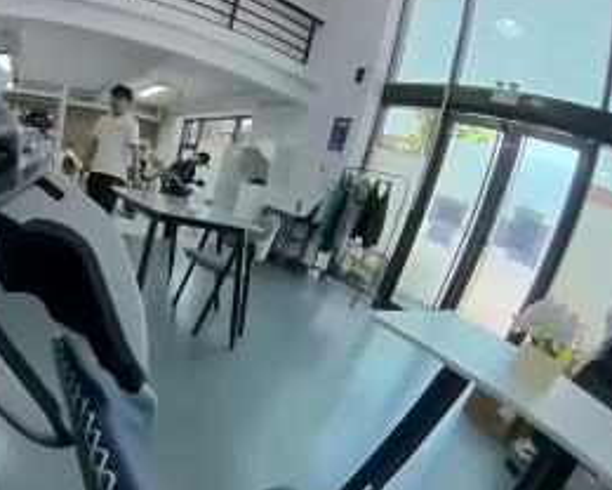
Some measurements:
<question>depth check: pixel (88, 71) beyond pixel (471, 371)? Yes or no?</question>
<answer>Yes.</answer>
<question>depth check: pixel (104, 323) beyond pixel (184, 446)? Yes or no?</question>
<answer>No.</answer>
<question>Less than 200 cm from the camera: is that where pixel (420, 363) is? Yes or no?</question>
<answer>No.</answer>
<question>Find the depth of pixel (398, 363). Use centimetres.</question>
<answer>287 cm.</answer>
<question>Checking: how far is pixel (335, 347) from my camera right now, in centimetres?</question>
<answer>273 cm.</answer>
